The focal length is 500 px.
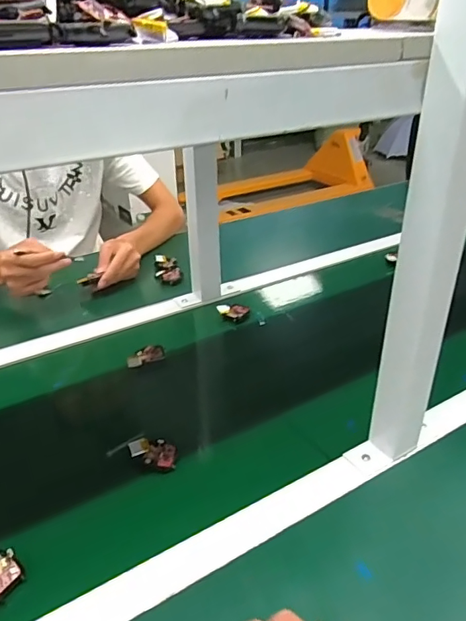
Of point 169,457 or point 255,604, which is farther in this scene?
point 169,457

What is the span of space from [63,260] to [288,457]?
481 mm

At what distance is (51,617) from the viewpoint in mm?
461

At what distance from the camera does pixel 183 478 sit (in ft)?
1.814

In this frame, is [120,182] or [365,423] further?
[120,182]

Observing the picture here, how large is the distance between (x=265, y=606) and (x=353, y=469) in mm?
163

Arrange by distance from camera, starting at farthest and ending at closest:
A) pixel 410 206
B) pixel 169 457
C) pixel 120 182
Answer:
pixel 120 182 > pixel 169 457 > pixel 410 206

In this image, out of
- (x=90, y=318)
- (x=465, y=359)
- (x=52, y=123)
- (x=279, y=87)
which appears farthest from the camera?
(x=465, y=359)

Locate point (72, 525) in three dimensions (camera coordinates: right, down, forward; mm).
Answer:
(-156, 210, 485)

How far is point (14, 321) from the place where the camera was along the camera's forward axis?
895 millimetres

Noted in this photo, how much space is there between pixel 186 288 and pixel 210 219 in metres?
0.158

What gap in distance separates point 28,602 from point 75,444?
0.733 m

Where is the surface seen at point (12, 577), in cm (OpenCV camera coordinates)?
(-19.3, 23.3, 43.5)

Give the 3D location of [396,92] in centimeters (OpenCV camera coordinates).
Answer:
(12.7, -17.0, 38.7)

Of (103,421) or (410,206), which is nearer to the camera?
(410,206)

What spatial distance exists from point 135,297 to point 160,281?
56mm

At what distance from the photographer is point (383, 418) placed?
0.537 metres

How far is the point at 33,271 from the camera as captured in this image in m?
0.784

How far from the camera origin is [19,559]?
44.8cm

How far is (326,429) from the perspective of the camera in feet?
1.982

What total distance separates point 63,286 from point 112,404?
37.4cm

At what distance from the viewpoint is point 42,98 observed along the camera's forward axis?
25.5cm

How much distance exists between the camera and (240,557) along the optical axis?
455 millimetres
